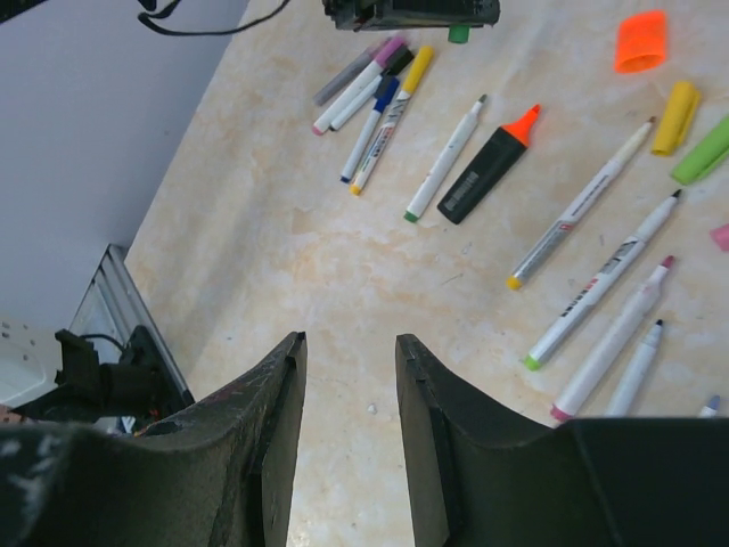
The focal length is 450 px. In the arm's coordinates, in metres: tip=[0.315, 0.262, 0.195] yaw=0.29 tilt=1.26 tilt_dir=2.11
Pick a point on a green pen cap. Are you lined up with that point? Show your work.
Green pen cap: at (704, 158)
Spot straight below the gripper: (527, 376)
Offset right in the image: about 0.114 m
Offset up in the image: about 0.110 m
Image right, in the arm's axes = (cos(yaw), sin(yaw)) = (cos(0.29), sin(0.29)) = (0.958, 0.286)
Image up, in the arm's axes = (-sin(yaw), cos(yaw)) = (-0.286, 0.958)
Move = offset right * image right + offset up * image up = 0.114 * (0.958, 0.286) + 0.110 * (-0.286, 0.958) = (0.078, 0.138) m
Goal = tip + move = (0.315, 0.262) + (0.078, 0.138) = (0.393, 0.400) m
Length of the move = sqrt(0.078^2 + 0.138^2) = 0.159 m
Lined up (within 0.02 m)? 0.159 >= 0.02, so no
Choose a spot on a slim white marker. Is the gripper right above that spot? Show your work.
Slim white marker: at (444, 164)
Spot straight below the gripper: (527, 376)
Offset right in the image: about -0.043 m
Offset up in the image: about 0.164 m
Image right, in the arm's axes = (cos(yaw), sin(yaw)) = (cos(0.29), sin(0.29)) = (0.958, 0.286)
Image up, in the arm's axes = (-sin(yaw), cos(yaw)) = (-0.286, 0.958)
Move = offset right * image right + offset up * image up = -0.043 * (0.958, 0.286) + 0.164 * (-0.286, 0.958) = (-0.088, 0.145) m
Goal = tip + move = (0.315, 0.262) + (-0.088, 0.145) = (0.227, 0.407) m
Length of the move = sqrt((-0.088)^2 + 0.145^2) = 0.170 m
Lined up (within 0.02 m)? 0.170 >= 0.02, so no
